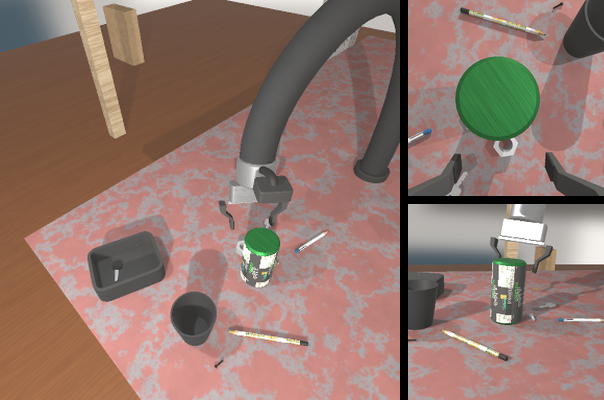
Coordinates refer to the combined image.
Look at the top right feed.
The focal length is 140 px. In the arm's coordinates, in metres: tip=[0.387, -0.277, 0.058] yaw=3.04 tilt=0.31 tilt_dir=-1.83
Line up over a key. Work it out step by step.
Key: at (456, 187)
Going straight down, the gripper lands at: (499, 138)
Gap right in the image ≈ -0.066 m
Gap up in the image ≈ -0.071 m
Image right, in the arm's axes = (cos(yaw), sin(yaw)) = (cos(3.04), sin(3.04)) = (-0.995, 0.101)
Image up, in the arm's axes = (-sin(yaw), cos(yaw)) = (-0.101, -0.995)
Move = gap right * image right + gap up * image up = -0.066 * (-0.995, 0.101) + (-0.071) * (-0.101, -0.995) = (0.073, 0.064) m
Target = tip + move = (0.387, -0.277) + (0.073, 0.064) = (0.460, -0.213) m
Length of the move = sqrt(0.073^2 + 0.064^2) = 0.097 m
Lined up to begin with (within 0.02 m)? 0.097 >= 0.02, so no
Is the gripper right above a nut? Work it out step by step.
Nut: at (507, 150)
Going straight down, the gripper lands at: (499, 138)
Gap right in the image ≈ 0.011 m
Gap up in the image ≈ -0.017 m
Image right, in the arm's axes = (cos(yaw), sin(yaw)) = (cos(3.04), sin(3.04)) = (-0.995, 0.101)
Image up, in the arm's axes = (-sin(yaw), cos(yaw)) = (-0.101, -0.995)
Move = gap right * image right + gap up * image up = 0.011 * (-0.995, 0.101) + (-0.017) * (-0.101, -0.995) = (-0.009, 0.018) m
Target = tip + move = (0.387, -0.277) + (-0.009, 0.018) = (0.378, -0.259) m
Length of the move = sqrt((-0.009)^2 + 0.018^2) = 0.02012 m
Lined up (within 0.02 m)? 0.02012 >= 0.02, so no
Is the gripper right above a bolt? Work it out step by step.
Bolt: at (558, 5)
Going straight down, the gripper lands at: (499, 138)
Gap right in the image ≈ 0.102 m
Gap up in the image ≈ 0.220 m
Image right, in the arm's axes = (cos(yaw), sin(yaw)) = (cos(3.04), sin(3.04)) = (-0.995, 0.101)
Image up, in the arm's axes = (-sin(yaw), cos(yaw)) = (-0.101, -0.995)
Move = gap right * image right + gap up * image up = 0.102 * (-0.995, 0.101) + 0.220 * (-0.101, -0.995) = (-0.124, -0.209) m
Target = tip + move = (0.387, -0.277) + (-0.124, -0.209) = (0.263, -0.486) m
Length of the move = sqrt((-0.124)^2 + (-0.209)^2) = 0.243 m
Lined up (within 0.02 m)? 0.243 >= 0.02, so no
